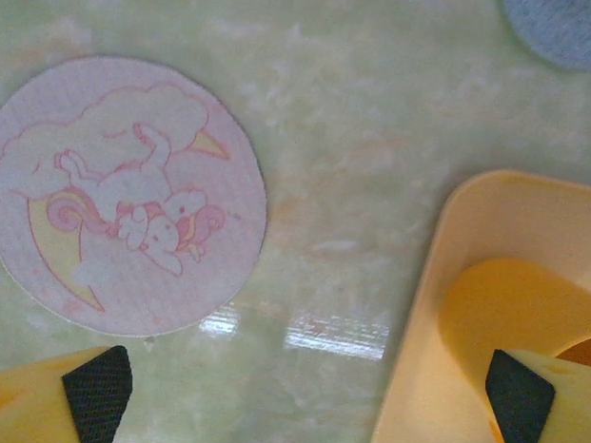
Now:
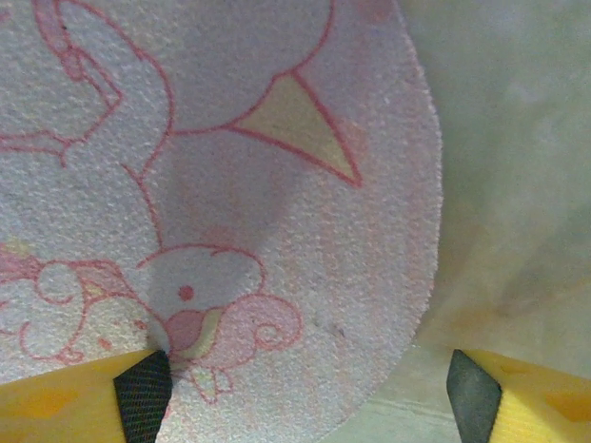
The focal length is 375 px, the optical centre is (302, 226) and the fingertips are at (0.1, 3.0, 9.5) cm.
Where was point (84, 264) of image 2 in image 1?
[147, 204]
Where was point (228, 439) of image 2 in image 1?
[208, 281]
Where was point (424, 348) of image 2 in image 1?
[276, 222]
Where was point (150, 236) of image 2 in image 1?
[168, 189]
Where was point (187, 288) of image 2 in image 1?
[182, 207]
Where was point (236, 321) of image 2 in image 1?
[201, 218]
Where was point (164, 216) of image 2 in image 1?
[172, 181]
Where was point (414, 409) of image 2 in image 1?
[283, 254]
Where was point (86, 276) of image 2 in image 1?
[148, 209]
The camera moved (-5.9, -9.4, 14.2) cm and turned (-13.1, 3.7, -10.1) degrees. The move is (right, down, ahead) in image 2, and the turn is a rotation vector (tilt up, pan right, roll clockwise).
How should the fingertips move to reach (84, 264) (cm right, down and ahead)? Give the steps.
In image 1: (147, 204)
Lens distortion: small
Without the rotation = (147, 204) rotated by (13.1, -3.7, 10.1) degrees = (124, 82)
Disparity in y = 82 - 264 = -182 px
Pixels from centre = 82 - 226 = -144 px
Depth = (focal length * move down - pixels from centre * move ahead) / disparity = (375 * (-9.4) - (-144) * 14.2) / (-182) = (-3525 - (-2044.8)) / (-182) = -1480.2 / (-182) = 8.1 cm
Right of the camera = (x - centre x) * depth / focal length = (84 - 302) * 8.1 / 375 = -4.7 cm
Down from the camera = (y - centre y) * depth / focal length = (264 - 226) * 8.1 / 375 = 0.8 cm
From the fingertips = (right, down, depth) - fingertips = (-4.7, 0.8, 8.1) - (0.1, 3.0, 9.5) = (-4.8, -2.2, -1.4) cm
Between the fingers? no
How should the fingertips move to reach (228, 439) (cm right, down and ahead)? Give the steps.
In image 1: (208, 281)
Lens distortion: small
Without the rotation = (208, 281) rotated by (13.1, -3.7, 10.1) degrees = (181, 176)
Disparity in y = 176 - 439 = -263 px
Pixels from centre = 176 - 226 = -50 px
Depth = (focal length * move down - pixels from centre * move ahead) / disparity = (375 * (-9.4) - (-50) * 14.2) / (-263) = (-3525 - (-710)) / (-263) = -2815 / (-263) = 10.7 cm
Right of the camera = (x - centre x) * depth / focal length = (228 - 302) * 10.7 / 375 = -2.1 cm
Down from the camera = (y - centre y) * depth / focal length = (439 - 226) * 10.7 / 375 = 6.1 cm
From the fingertips = (right, down, depth) - fingertips = (-2.1, 6.1, 10.7) - (0.1, 3.0, 9.5) = (-2.2, 3.1, 1.2) cm
Between the fingers? no
